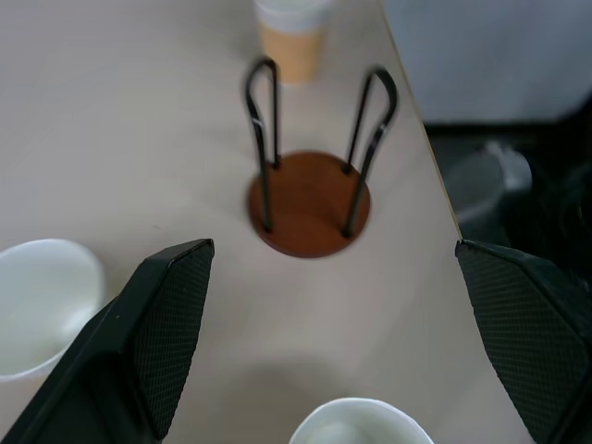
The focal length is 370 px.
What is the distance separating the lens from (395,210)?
1.036ft

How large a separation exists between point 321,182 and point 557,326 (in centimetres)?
26.7

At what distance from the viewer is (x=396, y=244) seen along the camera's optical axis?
30.1cm

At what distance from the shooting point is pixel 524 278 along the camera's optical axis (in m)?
0.07

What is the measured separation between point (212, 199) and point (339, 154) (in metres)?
0.12

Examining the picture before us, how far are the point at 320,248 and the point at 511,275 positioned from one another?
0.22 meters

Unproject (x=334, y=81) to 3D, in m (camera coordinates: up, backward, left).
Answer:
(0.153, -0.391, -0.041)

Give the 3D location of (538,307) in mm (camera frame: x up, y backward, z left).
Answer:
(-16, -69, -46)

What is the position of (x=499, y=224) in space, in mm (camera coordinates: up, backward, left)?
(-1, -485, -274)

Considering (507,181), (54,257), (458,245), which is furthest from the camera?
(507,181)

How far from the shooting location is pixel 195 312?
3.46 inches

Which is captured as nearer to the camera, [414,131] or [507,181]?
[414,131]

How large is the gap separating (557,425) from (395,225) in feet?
0.82

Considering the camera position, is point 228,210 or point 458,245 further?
point 228,210

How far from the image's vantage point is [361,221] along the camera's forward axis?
308 mm

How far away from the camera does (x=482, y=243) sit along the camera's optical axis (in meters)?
0.10

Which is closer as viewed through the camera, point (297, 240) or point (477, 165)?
point (297, 240)

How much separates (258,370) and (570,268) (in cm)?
33.9

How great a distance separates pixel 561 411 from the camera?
0.209 feet

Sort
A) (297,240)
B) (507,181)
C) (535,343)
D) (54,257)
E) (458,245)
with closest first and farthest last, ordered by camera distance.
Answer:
1. (535,343)
2. (458,245)
3. (54,257)
4. (297,240)
5. (507,181)

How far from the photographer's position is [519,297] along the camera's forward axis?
0.07 metres

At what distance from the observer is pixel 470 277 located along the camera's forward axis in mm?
96

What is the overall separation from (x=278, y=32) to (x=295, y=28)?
1.7 cm
